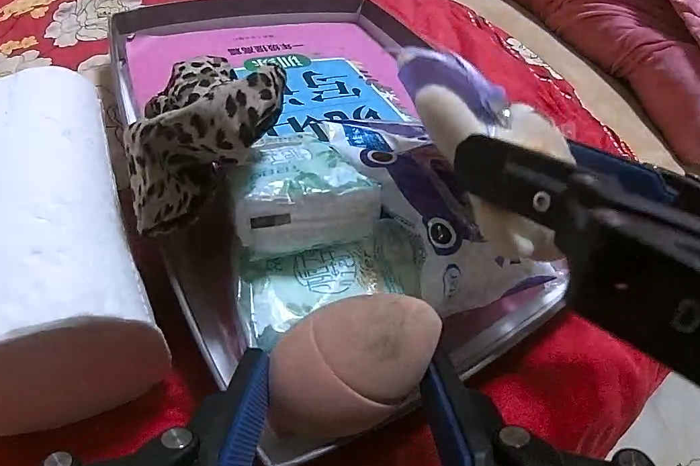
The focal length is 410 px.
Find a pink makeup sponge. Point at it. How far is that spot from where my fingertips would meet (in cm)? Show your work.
Where the fingertips would meet: at (346, 359), depth ~ 13.1 cm
Pink makeup sponge: at (345, 366), depth ~ 10.6 cm
Forward = object depth - fingertip depth = 10.6 - 13.1 = -2.5 cm
Right of the fingertips ~ 0.0 cm
Down from the fingertips ~ -0.4 cm
Total distance = sqrt(forward**2 + right**2 + down**2) = sqrt((-2.5)**2 + 0.0**2 + (-0.4)**2) = 2.5 cm
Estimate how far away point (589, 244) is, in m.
0.06
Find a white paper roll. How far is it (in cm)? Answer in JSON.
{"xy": [32, 317], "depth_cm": 7.7}
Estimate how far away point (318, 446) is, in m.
0.12
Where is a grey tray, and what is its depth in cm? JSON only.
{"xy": [200, 254], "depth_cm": 14.5}
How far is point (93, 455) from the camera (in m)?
0.12
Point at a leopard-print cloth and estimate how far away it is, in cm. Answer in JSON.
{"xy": [207, 117], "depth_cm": 10.3}
